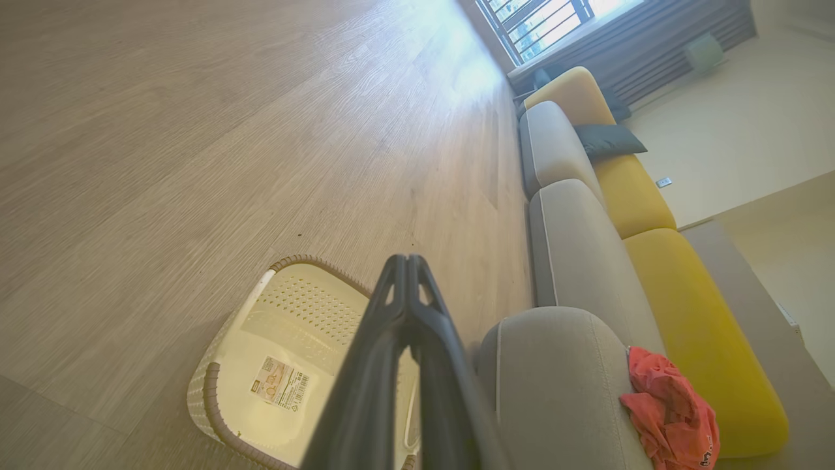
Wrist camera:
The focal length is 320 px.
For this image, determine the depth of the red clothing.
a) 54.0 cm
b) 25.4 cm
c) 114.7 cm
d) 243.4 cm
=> a
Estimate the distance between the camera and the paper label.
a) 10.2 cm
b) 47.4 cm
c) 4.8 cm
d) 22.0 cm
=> b
